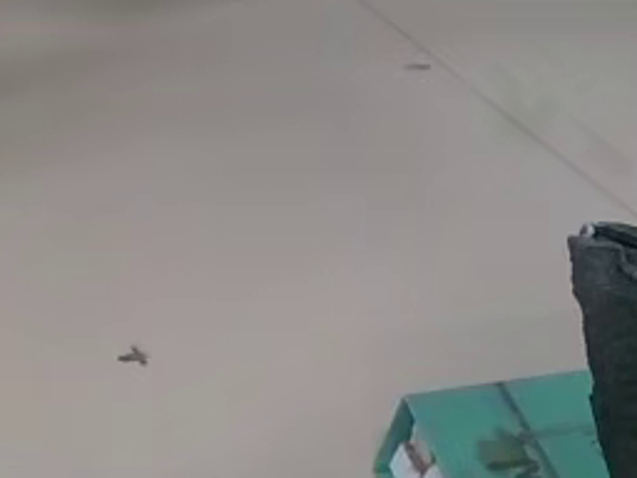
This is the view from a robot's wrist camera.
Give the depth of the point at (384,424) relative to the camera.
1) 10.7 cm
2) 51.2 cm
3) 18.1 cm
4) 30.4 cm
Answer:
4)
Report the depth value at the point at (182,412).
1) 48.8 cm
2) 28.9 cm
Answer:
2)
From the camera's point of view, which is nearer: the point at (41,150) or the point at (406,56)?
1) the point at (41,150)
2) the point at (406,56)
Answer:
1)
Next: the point at (583,108) or the point at (595,324), which is closer to the camera?
1) the point at (595,324)
2) the point at (583,108)
Answer:
1)
From the camera, how far is the point at (563,110)?
1) 7.3 cm
2) 24.5 cm
3) 13.4 cm
4) 44.9 cm
Answer:
4)
